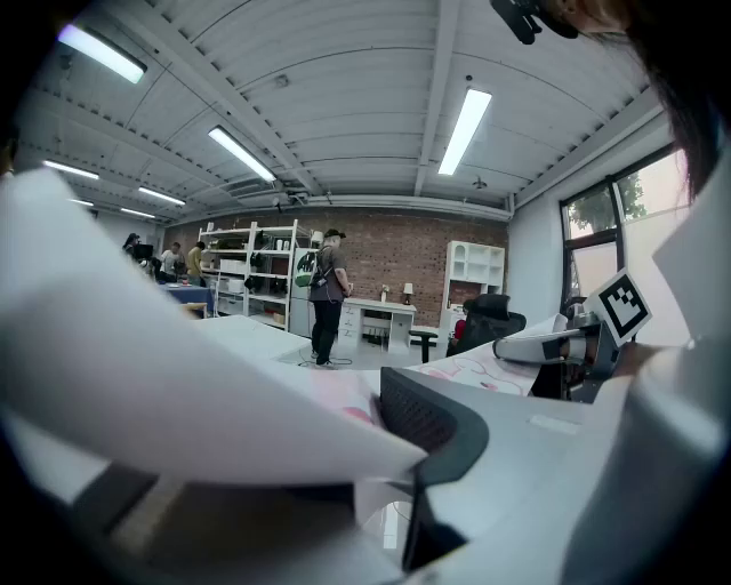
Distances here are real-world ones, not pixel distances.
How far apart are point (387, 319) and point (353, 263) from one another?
1219mm

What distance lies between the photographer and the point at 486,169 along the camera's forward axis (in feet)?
6.47

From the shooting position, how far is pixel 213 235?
3.11 meters

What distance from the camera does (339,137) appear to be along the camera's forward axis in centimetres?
179.3

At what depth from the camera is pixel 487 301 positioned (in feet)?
3.71

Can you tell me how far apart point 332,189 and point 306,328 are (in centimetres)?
274.1

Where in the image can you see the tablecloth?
(173, 390)

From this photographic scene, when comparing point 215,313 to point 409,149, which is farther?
point 215,313

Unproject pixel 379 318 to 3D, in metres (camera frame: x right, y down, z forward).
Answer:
(0.219, 0.529, 3.065)

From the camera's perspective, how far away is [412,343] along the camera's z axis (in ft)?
9.87

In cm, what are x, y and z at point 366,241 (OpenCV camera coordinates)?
(-2.9, -89.1, 318.0)

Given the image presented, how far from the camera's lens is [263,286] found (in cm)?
329.0

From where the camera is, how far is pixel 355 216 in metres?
3.19

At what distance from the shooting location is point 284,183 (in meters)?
2.89

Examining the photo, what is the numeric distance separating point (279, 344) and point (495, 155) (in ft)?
10.11

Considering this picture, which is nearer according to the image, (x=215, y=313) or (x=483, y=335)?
(x=483, y=335)

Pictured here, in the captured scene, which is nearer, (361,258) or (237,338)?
(237,338)

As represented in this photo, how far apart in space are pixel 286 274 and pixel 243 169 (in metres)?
2.18

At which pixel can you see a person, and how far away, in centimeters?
(328, 291), 188.9 centimeters
